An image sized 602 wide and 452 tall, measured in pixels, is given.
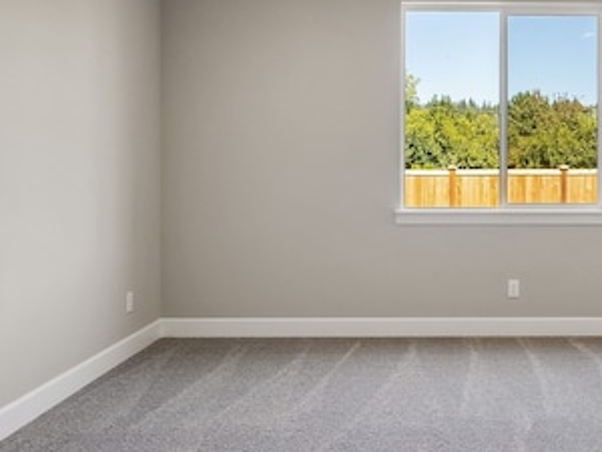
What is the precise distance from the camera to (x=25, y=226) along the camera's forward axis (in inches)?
131

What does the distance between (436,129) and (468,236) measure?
76 cm

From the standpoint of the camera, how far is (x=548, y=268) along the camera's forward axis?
4.44 m

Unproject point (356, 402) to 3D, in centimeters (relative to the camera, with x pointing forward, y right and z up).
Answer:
(338, 28, -85)

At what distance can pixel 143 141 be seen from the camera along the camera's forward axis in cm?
457

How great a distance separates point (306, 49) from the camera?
15.1ft

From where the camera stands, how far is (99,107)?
157 inches

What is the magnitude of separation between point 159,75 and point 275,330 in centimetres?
186

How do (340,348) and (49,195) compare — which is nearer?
(49,195)

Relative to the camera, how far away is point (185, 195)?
15.8 feet

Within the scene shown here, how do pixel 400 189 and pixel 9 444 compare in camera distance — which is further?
pixel 400 189

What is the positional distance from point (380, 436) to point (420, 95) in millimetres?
2482

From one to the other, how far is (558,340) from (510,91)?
1.71 m

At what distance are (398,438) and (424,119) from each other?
2.39 metres

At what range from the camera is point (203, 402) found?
3.51 m

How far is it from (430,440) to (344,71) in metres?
2.60

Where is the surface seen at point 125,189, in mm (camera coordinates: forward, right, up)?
(4346, -1009, 225)

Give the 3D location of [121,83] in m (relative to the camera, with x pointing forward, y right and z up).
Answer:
(4.24, -1.02, 0.84)

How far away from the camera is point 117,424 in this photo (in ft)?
10.8

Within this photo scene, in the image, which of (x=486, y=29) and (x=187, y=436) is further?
(x=486, y=29)

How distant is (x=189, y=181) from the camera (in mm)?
4801
